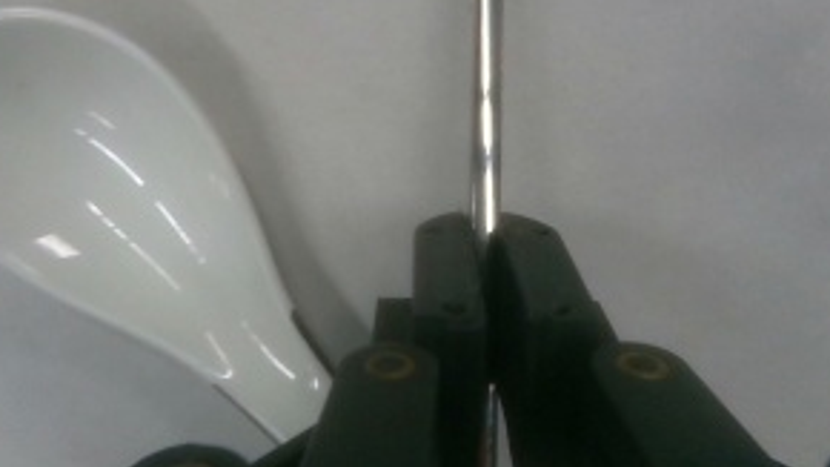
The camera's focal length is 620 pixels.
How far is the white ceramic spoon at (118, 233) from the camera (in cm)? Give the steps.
Physical size: about 4.0 cm
Opposite edges: (73, 305), (197, 109)
Apparent size = sqrt((197 - 73)^2 + (305 - 109)^2) = 232 px
Distance = focal length * physical size / apparent size = 620 * 4.0 / 232 = 10.7 cm
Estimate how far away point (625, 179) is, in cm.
11.4
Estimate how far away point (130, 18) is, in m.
0.114
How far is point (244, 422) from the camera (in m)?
0.116
